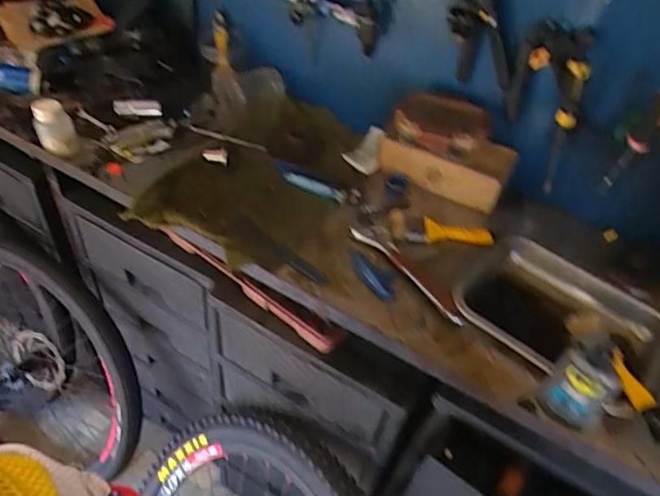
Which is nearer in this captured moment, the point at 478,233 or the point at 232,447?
the point at 478,233

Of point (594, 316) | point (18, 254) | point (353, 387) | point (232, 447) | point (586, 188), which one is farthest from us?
point (18, 254)

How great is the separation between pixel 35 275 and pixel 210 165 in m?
0.472

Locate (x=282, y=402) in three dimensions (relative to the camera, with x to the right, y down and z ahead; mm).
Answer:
(-83, 270, 916)

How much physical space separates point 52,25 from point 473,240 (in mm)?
957

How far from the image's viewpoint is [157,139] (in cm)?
94.6

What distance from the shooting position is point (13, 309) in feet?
4.476

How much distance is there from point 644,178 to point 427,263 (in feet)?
1.212

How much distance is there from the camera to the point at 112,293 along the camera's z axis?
44.34 inches

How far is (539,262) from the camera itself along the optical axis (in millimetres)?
770

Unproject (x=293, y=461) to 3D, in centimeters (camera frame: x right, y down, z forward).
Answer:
(-5.9, 34.5, 84.9)

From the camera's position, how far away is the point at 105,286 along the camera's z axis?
3.679 ft

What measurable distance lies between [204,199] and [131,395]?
1.910ft

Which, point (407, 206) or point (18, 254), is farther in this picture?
point (18, 254)

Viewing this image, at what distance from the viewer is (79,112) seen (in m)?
0.947

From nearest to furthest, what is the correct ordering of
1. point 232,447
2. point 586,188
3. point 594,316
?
point 594,316 < point 586,188 < point 232,447

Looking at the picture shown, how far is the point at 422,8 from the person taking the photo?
0.778 meters

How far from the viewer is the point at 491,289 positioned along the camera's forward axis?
0.840 meters

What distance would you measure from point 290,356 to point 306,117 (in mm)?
526

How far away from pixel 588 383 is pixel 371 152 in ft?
1.832

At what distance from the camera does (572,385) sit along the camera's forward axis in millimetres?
585

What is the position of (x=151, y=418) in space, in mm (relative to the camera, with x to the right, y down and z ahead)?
(-486, 462, 1425)

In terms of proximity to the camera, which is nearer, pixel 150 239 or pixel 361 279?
pixel 361 279
